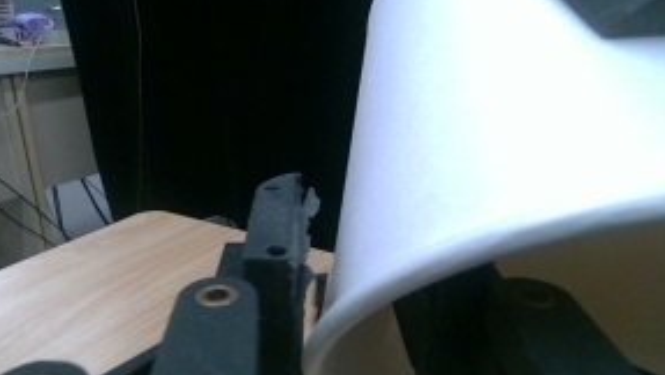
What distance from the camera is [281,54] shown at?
48.51 inches

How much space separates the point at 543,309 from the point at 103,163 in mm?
1427

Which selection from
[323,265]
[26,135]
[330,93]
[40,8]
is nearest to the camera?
[323,265]

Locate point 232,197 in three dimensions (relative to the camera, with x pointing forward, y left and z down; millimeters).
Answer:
(1497, 301, 32)

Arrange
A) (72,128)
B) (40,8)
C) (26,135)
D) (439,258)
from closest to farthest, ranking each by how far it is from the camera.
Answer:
(439,258) < (26,135) < (72,128) < (40,8)

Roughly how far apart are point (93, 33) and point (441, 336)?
1.37 meters

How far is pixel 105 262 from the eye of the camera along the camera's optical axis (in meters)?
0.42

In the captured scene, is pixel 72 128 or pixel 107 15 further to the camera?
pixel 72 128

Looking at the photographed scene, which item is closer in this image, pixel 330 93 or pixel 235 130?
pixel 330 93

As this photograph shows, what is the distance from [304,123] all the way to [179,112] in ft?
1.23

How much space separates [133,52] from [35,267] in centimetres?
100.4

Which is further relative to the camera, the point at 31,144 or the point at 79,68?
the point at 31,144

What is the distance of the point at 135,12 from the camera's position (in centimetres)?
124.7

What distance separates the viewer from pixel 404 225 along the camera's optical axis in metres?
0.07

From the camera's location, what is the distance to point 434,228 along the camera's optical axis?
65mm

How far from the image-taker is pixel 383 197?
0.08 meters

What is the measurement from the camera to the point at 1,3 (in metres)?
1.63

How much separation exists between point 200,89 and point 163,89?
10.4 cm

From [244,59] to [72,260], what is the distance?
963 mm

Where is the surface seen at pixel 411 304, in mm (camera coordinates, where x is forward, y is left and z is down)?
(85, -13, 20)

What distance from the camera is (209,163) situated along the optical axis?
4.820 ft

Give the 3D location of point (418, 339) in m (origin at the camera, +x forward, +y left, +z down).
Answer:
(0.083, -0.014, 0.025)

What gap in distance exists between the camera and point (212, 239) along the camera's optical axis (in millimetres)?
469
